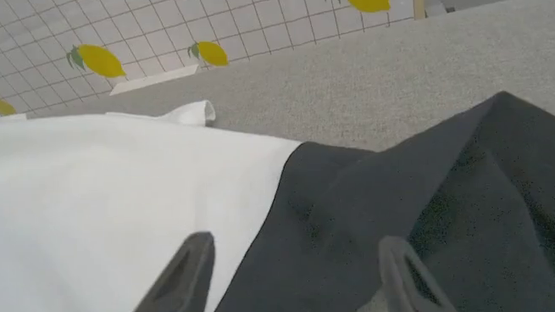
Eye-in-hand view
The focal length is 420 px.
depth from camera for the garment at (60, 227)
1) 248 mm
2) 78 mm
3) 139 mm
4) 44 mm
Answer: 1)
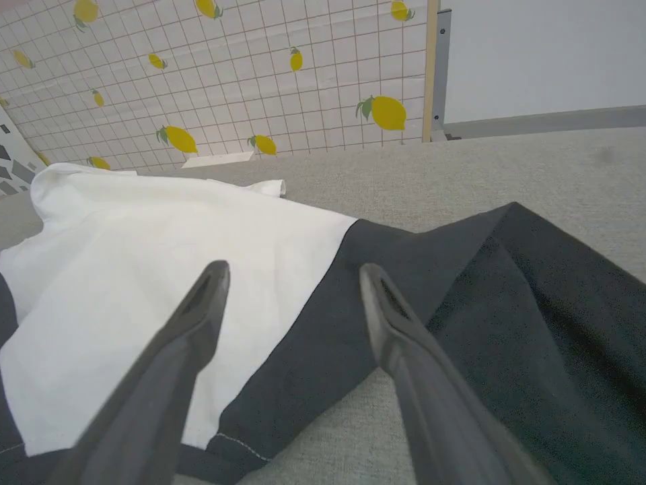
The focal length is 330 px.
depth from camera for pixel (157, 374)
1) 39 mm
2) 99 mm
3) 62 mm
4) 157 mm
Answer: 3)
